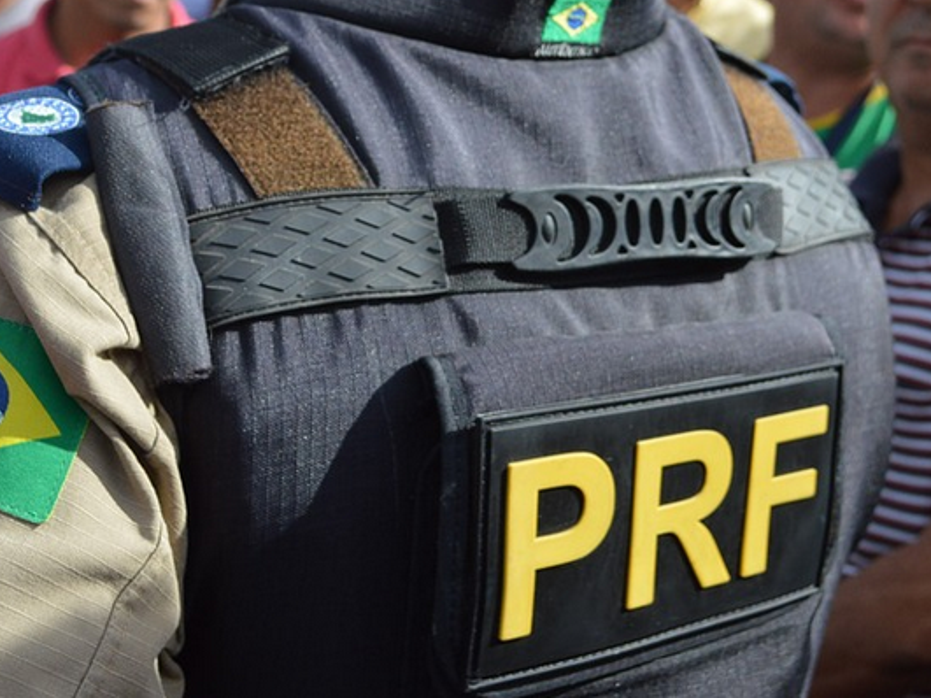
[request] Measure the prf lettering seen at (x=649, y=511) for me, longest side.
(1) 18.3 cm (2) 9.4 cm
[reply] (1)
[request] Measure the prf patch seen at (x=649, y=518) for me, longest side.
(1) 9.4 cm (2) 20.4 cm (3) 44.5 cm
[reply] (2)
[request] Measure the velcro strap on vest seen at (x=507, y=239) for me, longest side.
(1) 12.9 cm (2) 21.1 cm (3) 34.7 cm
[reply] (3)
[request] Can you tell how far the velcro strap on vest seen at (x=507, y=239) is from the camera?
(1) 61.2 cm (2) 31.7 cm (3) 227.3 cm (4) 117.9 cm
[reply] (4)
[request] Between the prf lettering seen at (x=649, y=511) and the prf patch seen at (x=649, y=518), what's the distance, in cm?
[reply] 0.4 cm
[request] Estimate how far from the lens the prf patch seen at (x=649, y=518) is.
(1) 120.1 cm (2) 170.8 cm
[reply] (1)
